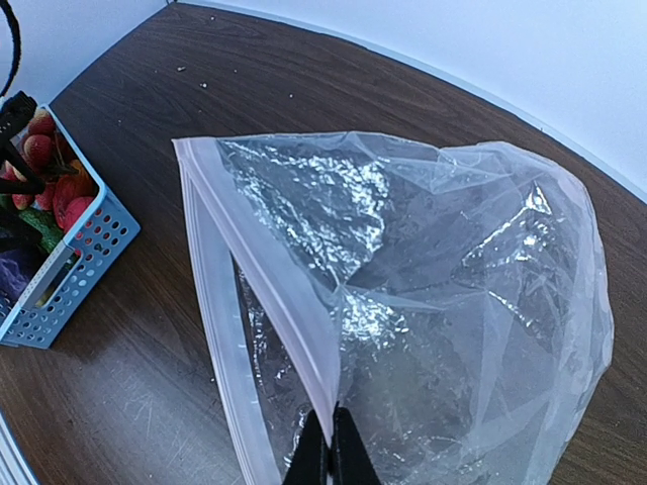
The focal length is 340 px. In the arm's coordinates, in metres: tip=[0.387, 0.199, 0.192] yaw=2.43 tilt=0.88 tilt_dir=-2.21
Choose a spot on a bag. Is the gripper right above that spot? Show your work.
Bag: pixel (417, 285)
Going straight down, the gripper lands at: (353, 407)
Error right in the picture ≈ 0.056 m
Error up in the picture ≈ 0.099 m
Picture right, in the arm's axes = (cos(yaw), sin(yaw)) = (cos(2.43), sin(2.43)) = (-0.757, 0.653)
Picture up, in the arm's axes = (-sin(yaw), cos(yaw)) = (-0.653, -0.757)
Move = error right × picture right + error up × picture up = 0.056 × (-0.757, 0.653) + 0.099 × (-0.653, -0.757) = (-0.107, -0.038) m
New position = tip + move = (0.387, 0.199) + (-0.107, -0.038) = (0.280, 0.161) m
Distance to move = √((-0.107)² + (-0.038)²) = 0.114 m
Lined up (within 0.02 m)? 0.114 ≥ 0.02, so no
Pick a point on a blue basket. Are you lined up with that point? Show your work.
Blue basket: pixel (102, 232)
Going straight down, the gripper lands at: (353, 407)
Error right in the picture ≈ -0.236 m
Error up in the picture ≈ 0.145 m
Picture right, in the arm's axes = (cos(yaw), sin(yaw)) = (cos(2.43), sin(2.43)) = (-0.757, 0.653)
Picture up, in the arm's axes = (-sin(yaw), cos(yaw)) = (-0.653, -0.757)
Move = error right × picture right + error up × picture up = -0.236 × (-0.757, 0.653) + 0.145 × (-0.653, -0.757) = (0.084, -0.264) m
New position = tip + move = (0.387, 0.199) + (0.084, -0.264) = (0.471, -0.065) m
Distance to move = √(0.084² + (-0.264)²) = 0.277 m
Lined up (within 0.02 m)? 0.277 ≥ 0.02, so no
